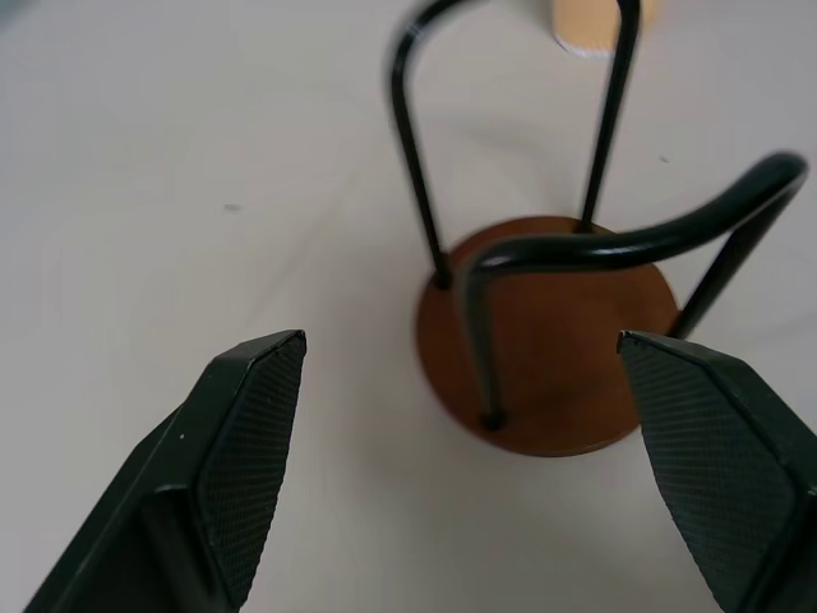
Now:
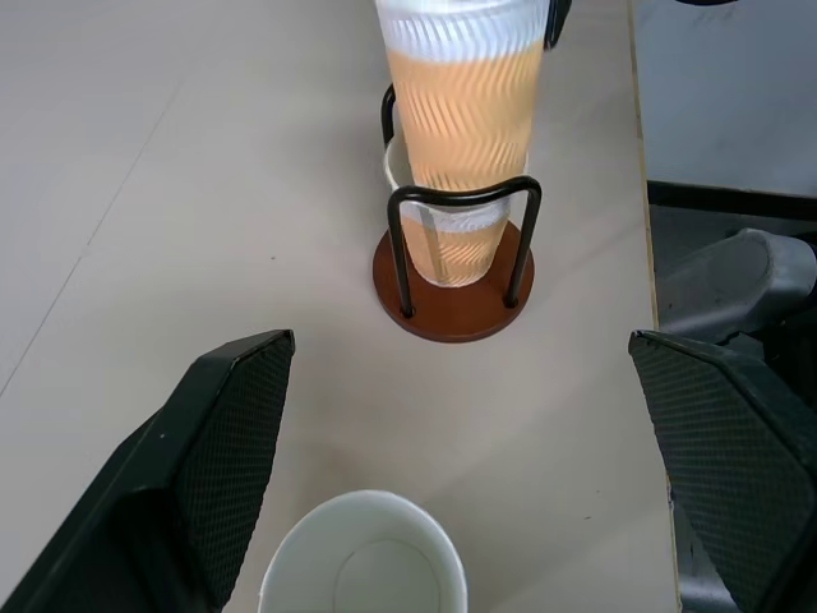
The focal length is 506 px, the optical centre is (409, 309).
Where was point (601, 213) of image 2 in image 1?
out of view
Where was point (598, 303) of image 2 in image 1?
out of view
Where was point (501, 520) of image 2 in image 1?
out of view
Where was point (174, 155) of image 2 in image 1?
[512, 24]
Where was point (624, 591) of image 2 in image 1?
out of view
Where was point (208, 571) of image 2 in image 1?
on the gripper
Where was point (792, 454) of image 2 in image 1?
on the gripper
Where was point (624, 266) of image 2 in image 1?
out of view
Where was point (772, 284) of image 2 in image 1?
out of view
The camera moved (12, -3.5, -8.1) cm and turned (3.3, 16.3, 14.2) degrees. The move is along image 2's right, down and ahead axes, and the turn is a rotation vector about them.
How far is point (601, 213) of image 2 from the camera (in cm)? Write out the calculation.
Same point in image 1: out of view, so can't triangulate
Depth ~ 34.4 cm
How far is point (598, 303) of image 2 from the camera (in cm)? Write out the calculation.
Same point in image 1: out of view, so can't triangulate
Depth ~ 31.4 cm
